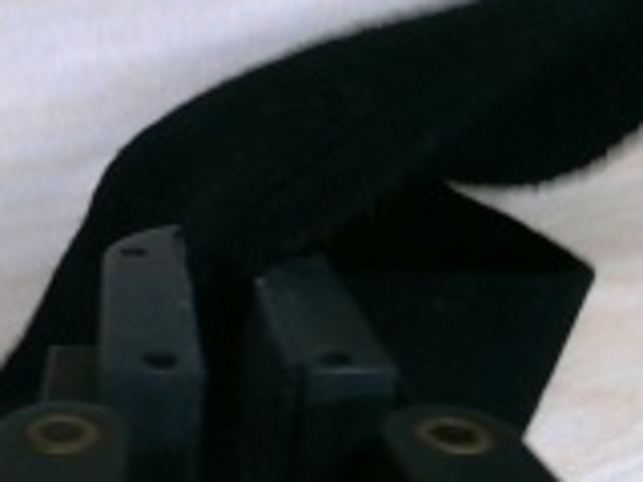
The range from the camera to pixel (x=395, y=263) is 177 mm.
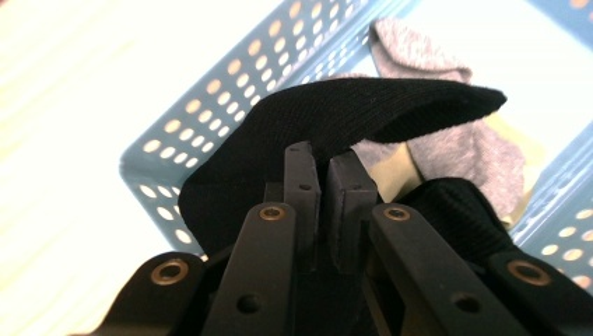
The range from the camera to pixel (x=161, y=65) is 244 mm.
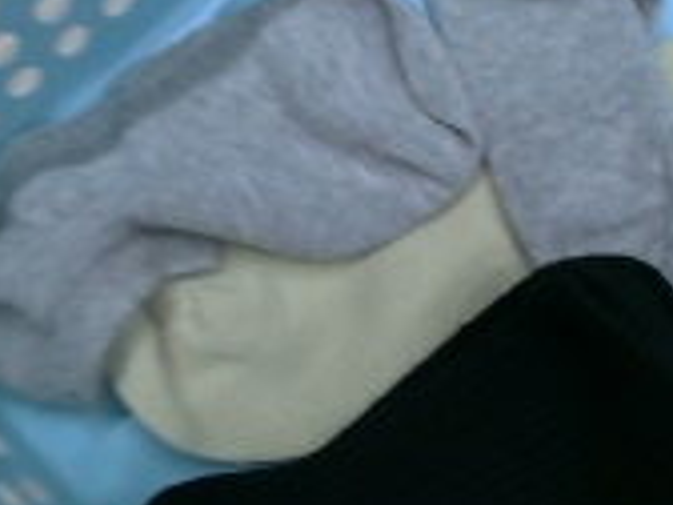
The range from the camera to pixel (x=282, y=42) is 227 mm.
